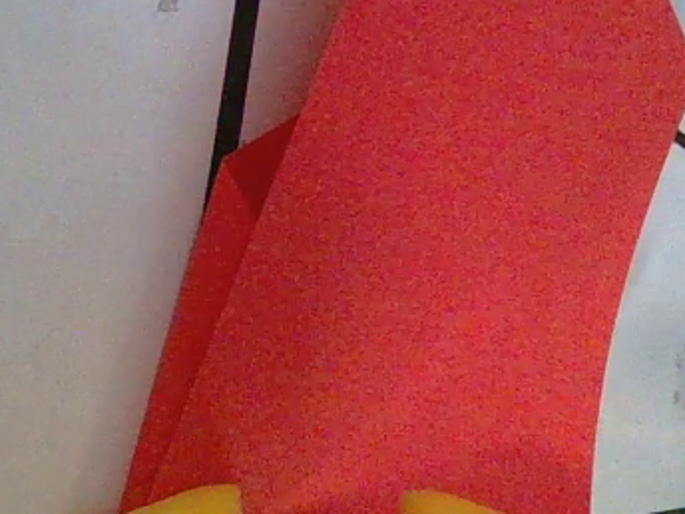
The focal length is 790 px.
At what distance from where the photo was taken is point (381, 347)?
0.110 m

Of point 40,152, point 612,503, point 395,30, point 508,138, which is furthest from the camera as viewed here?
point 612,503

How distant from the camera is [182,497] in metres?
0.086

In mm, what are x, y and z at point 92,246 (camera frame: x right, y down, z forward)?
(-28, -1, 86)

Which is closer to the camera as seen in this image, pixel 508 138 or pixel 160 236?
pixel 160 236

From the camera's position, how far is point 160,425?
0.301ft

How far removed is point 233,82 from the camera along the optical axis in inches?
3.93

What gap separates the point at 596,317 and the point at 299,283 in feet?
0.256

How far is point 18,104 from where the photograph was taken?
0.259 ft

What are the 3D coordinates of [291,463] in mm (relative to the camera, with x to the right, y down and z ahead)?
(-7, 26, 101)

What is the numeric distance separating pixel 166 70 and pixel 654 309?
0.503ft

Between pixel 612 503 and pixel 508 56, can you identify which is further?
pixel 612 503

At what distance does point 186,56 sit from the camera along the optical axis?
0.309 ft

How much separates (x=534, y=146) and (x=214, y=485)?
0.076m

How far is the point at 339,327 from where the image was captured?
10.4 centimetres

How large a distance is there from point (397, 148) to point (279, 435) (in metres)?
0.041

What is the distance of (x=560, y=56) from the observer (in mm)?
131

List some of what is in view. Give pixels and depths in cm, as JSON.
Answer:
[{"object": "paper", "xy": [468, 156], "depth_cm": 11.9}]
